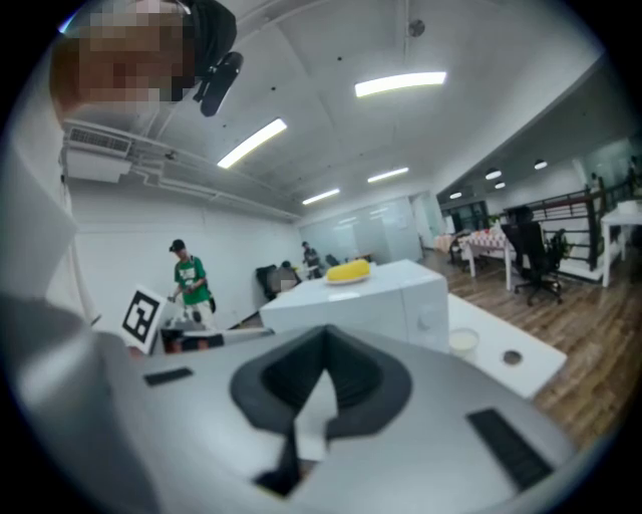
What margin of depth does the round knob at column 428, row 322 have over the surface at column 212, row 365 in m? Return JSON.
Answer:
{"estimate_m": 0.22}
How far into the scene is the surface at column 284, row 168, counting from the camera in m? Return JSON.
Answer:
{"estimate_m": 3.92}
What's the camera's distance to the surface at column 231, row 351 in m? Return JSON.
Answer:
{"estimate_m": 0.05}
What is the depth value of the surface at column 340, row 148 in m? Return JSON.
Answer:
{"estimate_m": 3.60}
Checking: how far is the surface at column 411, row 144 from my camera right now in m? Return JSON.
Answer:
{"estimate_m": 3.60}
Is the surface at column 257, row 265 further back in the scene than the surface at column 189, row 294? Return JSON.
Answer:
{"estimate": true}
How far would I have to move to get from the round knob at column 428, row 322 to the surface at column 231, row 351 in a straight line in m? Return JSON.
Answer:
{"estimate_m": 0.34}
